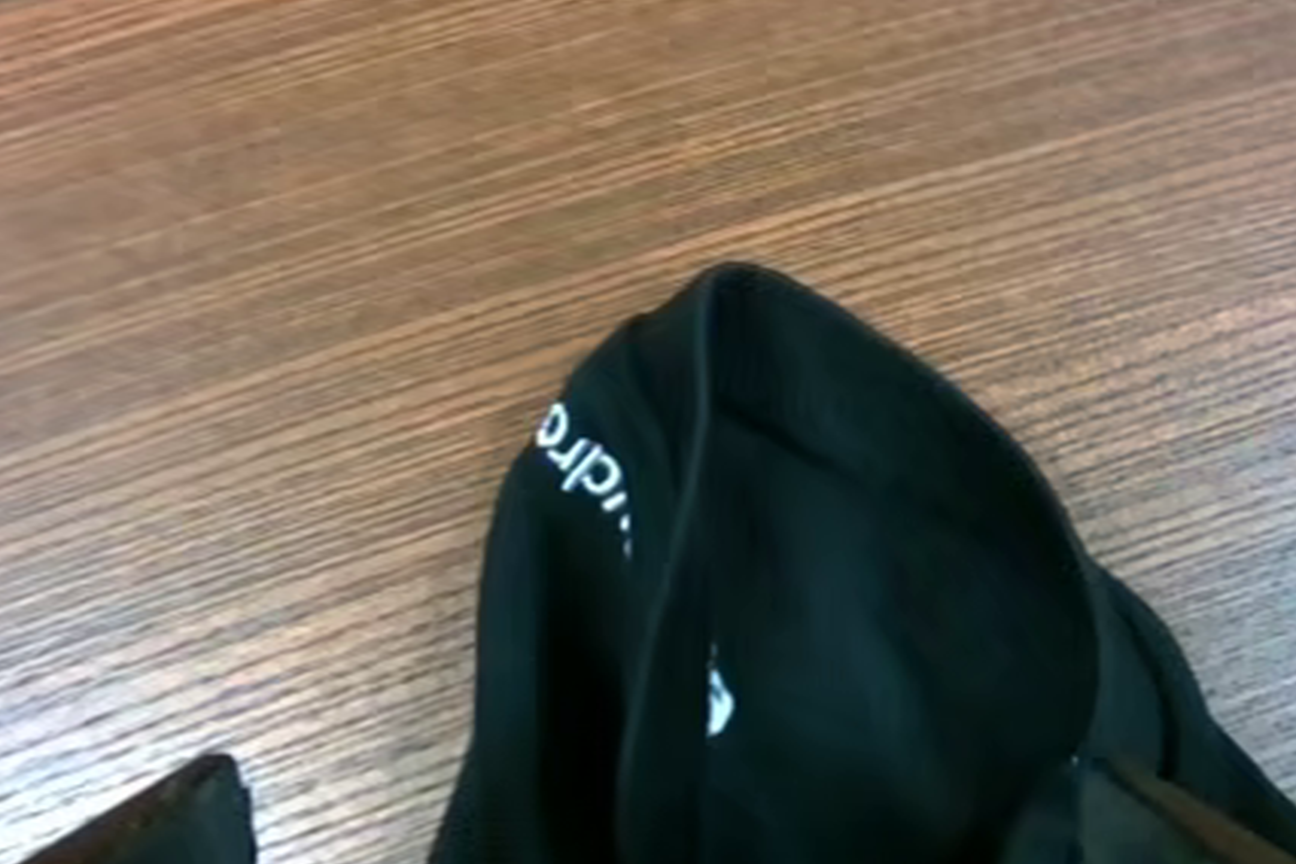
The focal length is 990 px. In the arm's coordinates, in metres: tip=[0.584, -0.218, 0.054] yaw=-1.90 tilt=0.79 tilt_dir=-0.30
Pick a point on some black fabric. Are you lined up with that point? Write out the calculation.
Black fabric: at (786, 558)
Going straight down, the gripper lands at: (673, 802)
Error right in the picture ~ 0.018 m
Error up in the picture ~ 0.036 m
Picture right, in the arm's axes = (cos(yaw), sin(yaw)) = (cos(-1.90), sin(-1.90)) = (-0.323, -0.946)
Picture up, in the arm's axes = (-sin(yaw), cos(yaw)) = (0.946, -0.323)
Move = error right * picture right + error up * picture up = 0.018 * (-0.323, -0.946) + 0.036 * (0.946, -0.323) = (0.028, -0.029) m
New position = tip + move = (0.584, -0.218) + (0.028, -0.029) = (0.612, -0.247) m
Length of the move = sqrt(0.028**2 + (-0.029)**2) = 0.040 m
Lined up (within 0.02 m)? 0.040 >= 0.02, so no
